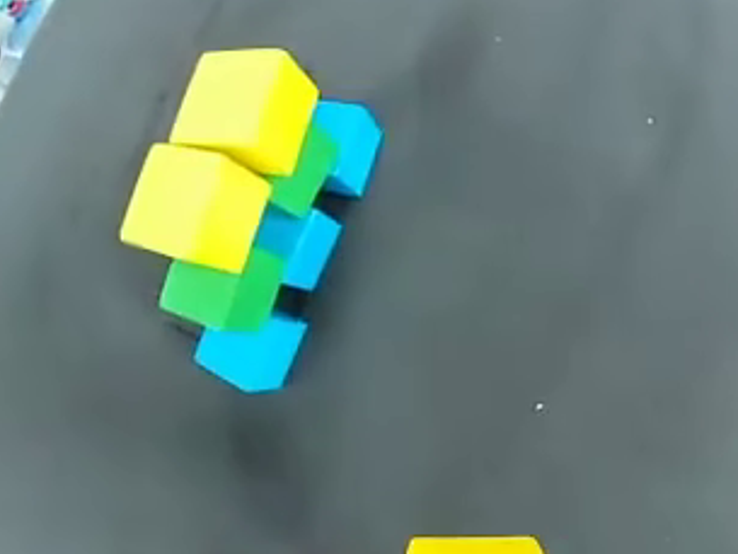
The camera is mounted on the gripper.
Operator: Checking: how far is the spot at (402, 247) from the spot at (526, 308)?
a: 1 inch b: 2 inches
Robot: b
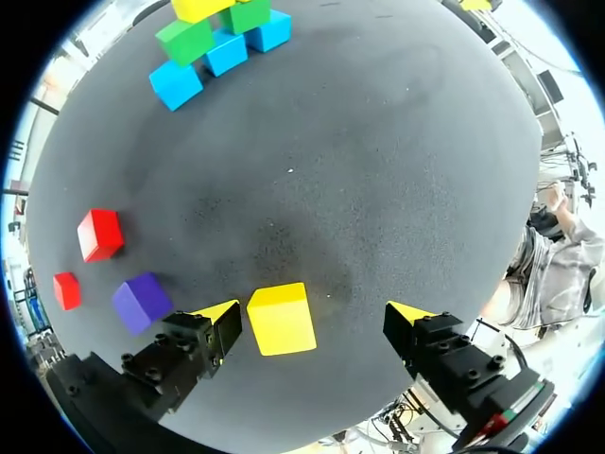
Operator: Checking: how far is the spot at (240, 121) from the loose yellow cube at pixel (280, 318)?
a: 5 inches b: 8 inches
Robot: a
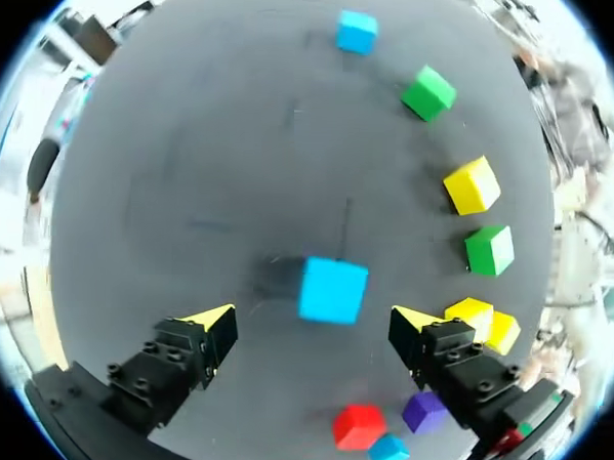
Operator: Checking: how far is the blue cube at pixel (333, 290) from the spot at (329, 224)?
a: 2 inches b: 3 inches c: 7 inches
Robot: a
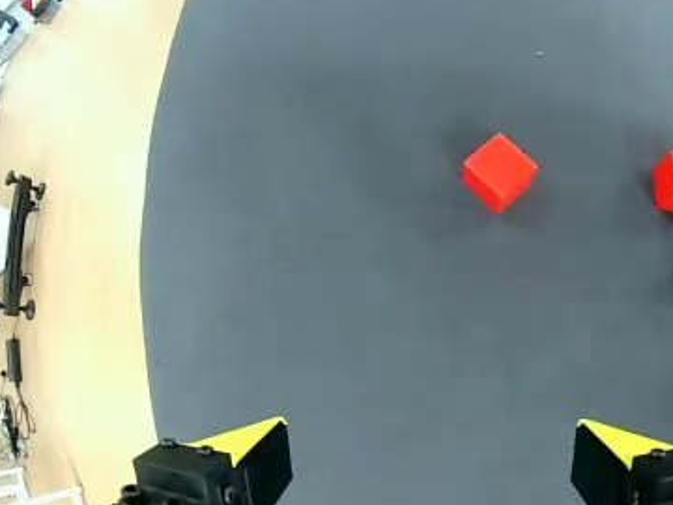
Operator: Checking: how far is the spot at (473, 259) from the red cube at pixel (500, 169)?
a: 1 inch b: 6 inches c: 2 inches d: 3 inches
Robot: c
